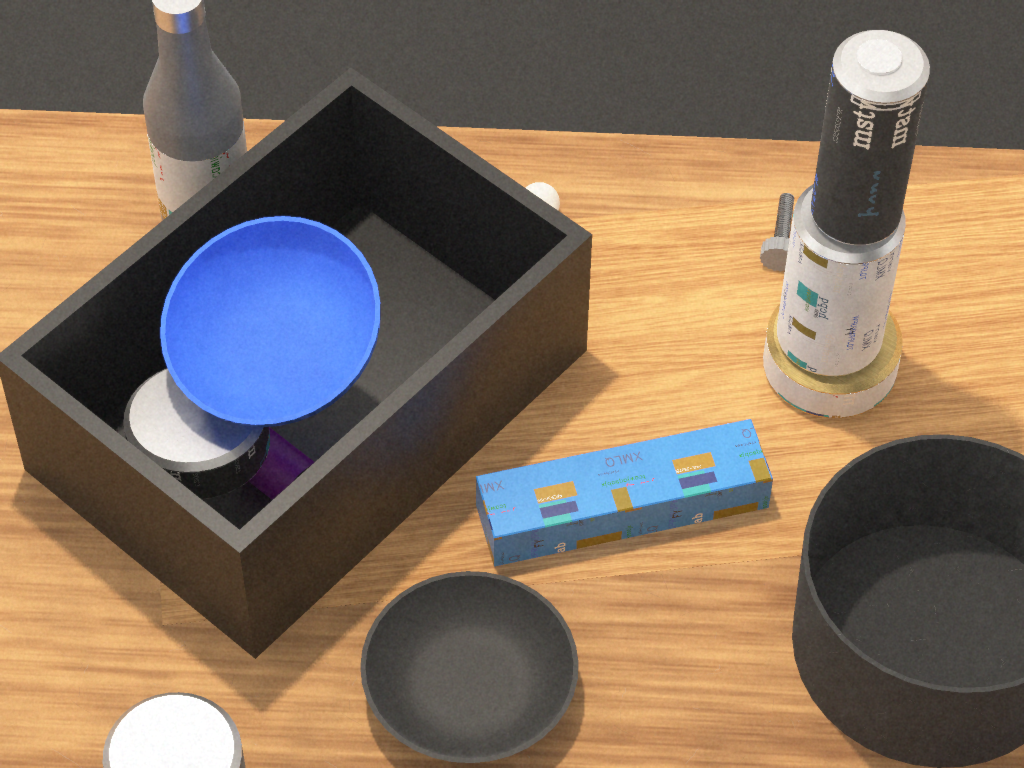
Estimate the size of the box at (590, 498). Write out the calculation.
Actual size ≈ 17.7 cm
Edge pixels: (481, 522), (766, 461)
Size in the image = sqrt((766 - 481)^2 + (522 - 461)^2) = 291 px
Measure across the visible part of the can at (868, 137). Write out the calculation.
Actual size ≈ 5.2 cm
Edge pixels: (822, 128), (914, 146)
Size in the image = sqrt((914 - 822)^2 + (146 - 128)^2) = 94 px
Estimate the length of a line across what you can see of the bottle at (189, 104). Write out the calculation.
Actual size ≈ 5.9 cm
Edge pixels: (144, 112), (240, 97)
Size in the image = sqrt((240 - 144)^2 + (112 - 97)^2) = 97 px
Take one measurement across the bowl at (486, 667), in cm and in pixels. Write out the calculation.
Actual size ≈ 12.6 cm
Edge pixels: (361, 658), (577, 675)
Size in the image = sqrt((577 - 361)^2 + (675 - 658)^2) = 217 px
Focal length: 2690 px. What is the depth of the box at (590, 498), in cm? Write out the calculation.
Distance from the camera = focal length * actual size / size in the image = 2690 * 17.7 / 291 = 163.6 cm
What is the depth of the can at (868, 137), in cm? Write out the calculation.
Distance from the camera = focal length * actual size / size in the image = 2690 * 5.2 / 94 = 148.8 cm
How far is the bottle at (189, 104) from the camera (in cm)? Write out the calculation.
Distance from the camera = focal length * actual size / size in the image = 2690 * 5.9 / 97 = 163.6 cm
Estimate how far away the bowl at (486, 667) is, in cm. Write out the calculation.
Distance from the camera = focal length * actual size / size in the image = 2690 * 12.6 / 217 = 156.2 cm
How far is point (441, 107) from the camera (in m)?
2.753
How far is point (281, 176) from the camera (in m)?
1.682
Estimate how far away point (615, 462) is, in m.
1.628
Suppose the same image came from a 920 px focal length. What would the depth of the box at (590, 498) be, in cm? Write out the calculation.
Distance from the camera = focal length * actual size / size in the image = 920 * 17.7 / 291 = 56.0 cm
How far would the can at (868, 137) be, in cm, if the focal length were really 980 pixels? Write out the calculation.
Distance from the camera = focal length * actual size / size in the image = 980 * 5.2 / 94 = 54.2 cm
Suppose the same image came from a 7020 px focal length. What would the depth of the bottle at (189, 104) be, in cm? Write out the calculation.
Distance from the camera = focal length * actual size / size in the image = 7020 * 5.9 / 97 = 427.0 cm
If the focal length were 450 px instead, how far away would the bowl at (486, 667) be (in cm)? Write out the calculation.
Distance from the camera = focal length * actual size / size in the image = 450 * 12.6 / 217 = 26.1 cm
